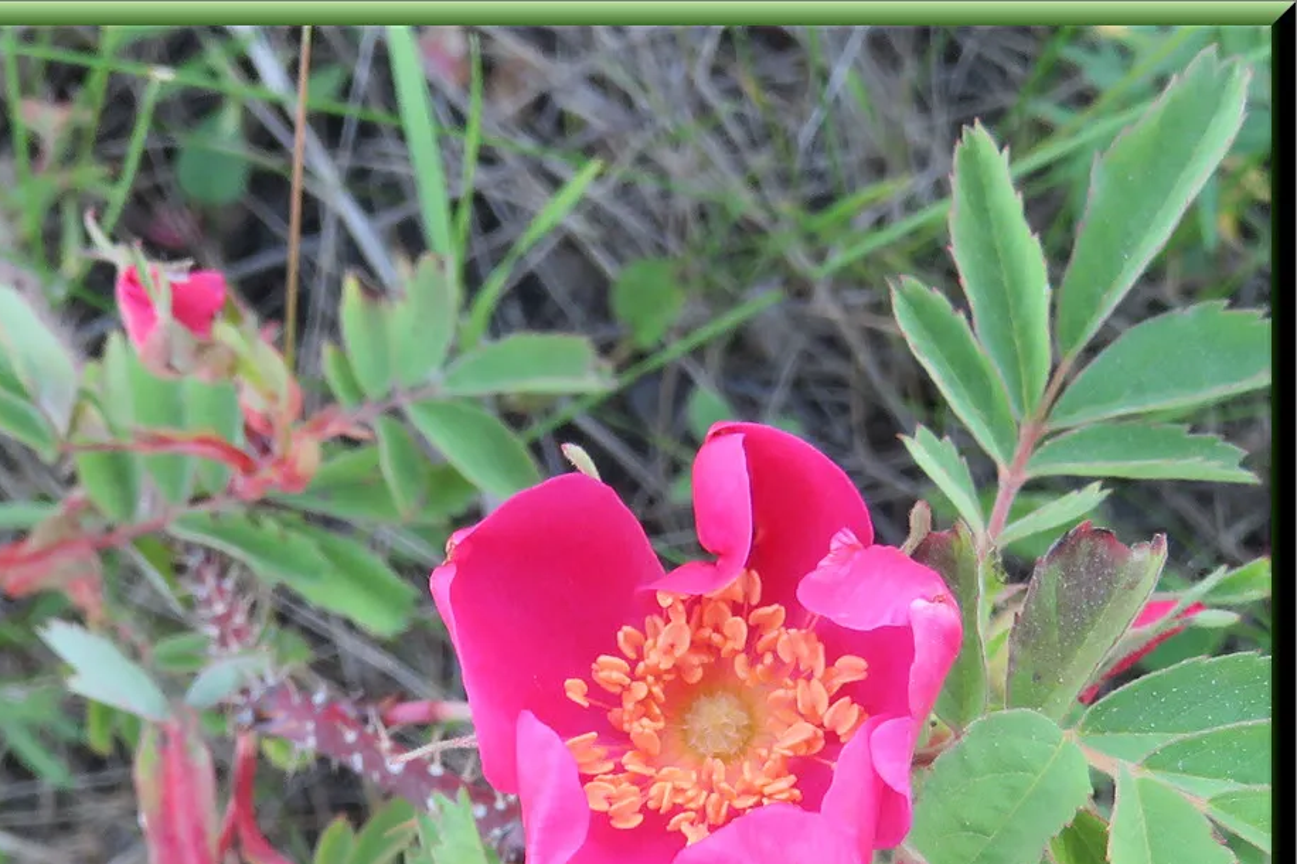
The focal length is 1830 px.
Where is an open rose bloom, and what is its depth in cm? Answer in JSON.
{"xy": [698, 697], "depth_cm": 18.3}
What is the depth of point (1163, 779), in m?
0.149
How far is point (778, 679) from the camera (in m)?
0.180
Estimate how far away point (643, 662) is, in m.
0.182
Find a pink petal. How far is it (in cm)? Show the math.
Position in the image: (541, 606)
Endpoints: (486, 774), (586, 480)
Size in pixels = sqrt((586 - 486)**2 + (774 - 480)**2) = 311 px
True size ~ 3.0 cm
Distance = focal length * true size / size in pixels = 1830 * 3.0 / 311 = 17.7 cm
